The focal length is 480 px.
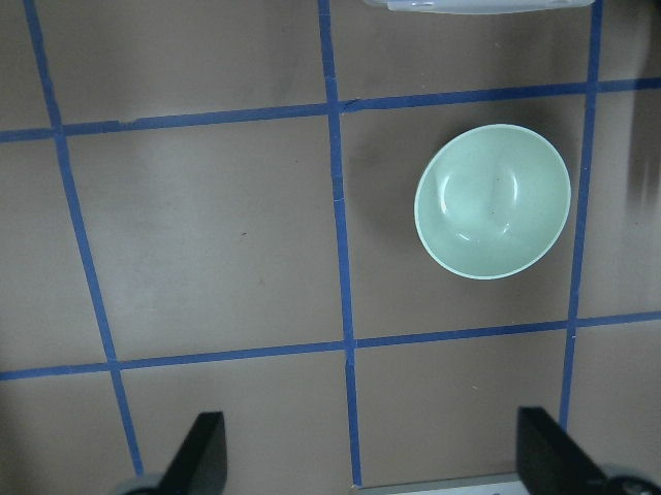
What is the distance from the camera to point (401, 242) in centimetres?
47.2

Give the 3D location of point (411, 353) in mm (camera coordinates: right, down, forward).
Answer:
(84, 112, 509)

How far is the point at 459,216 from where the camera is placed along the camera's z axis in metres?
0.461

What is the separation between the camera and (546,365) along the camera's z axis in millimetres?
522

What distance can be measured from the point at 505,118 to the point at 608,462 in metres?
0.431

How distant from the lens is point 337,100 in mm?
428

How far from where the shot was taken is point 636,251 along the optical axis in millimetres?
486

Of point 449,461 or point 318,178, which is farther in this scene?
point 449,461

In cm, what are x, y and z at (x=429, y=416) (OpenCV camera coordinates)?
(10.7, 18.8, 53.4)

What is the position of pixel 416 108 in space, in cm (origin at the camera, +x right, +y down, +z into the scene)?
(7.6, -12.6, 43.4)

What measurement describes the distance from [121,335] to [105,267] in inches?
2.91

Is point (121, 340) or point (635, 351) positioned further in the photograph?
point (635, 351)

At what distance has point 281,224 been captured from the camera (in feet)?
1.509

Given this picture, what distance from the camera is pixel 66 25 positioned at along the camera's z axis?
0.398 meters

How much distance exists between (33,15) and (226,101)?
0.169 metres

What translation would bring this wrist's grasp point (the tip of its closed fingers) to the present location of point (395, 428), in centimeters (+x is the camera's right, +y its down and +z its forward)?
(5.8, 14.5, 37.7)

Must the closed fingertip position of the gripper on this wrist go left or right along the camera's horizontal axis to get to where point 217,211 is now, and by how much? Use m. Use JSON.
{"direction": "left", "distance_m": 0.120}

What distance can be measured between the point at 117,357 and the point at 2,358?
11.6 cm

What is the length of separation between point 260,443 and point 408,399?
0.171 meters

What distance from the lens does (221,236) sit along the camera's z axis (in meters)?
0.460

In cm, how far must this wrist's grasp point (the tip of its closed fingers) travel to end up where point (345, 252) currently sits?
31.6

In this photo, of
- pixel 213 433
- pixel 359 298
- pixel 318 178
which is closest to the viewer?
pixel 213 433

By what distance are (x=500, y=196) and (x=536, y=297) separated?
0.120m

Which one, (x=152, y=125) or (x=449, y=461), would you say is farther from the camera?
(x=449, y=461)

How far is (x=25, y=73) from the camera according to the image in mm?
407

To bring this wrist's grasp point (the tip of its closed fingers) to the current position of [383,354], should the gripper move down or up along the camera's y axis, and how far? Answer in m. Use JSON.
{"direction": "down", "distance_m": 0.055}

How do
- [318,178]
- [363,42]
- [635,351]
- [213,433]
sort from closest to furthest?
1. [213,433]
2. [363,42]
3. [318,178]
4. [635,351]
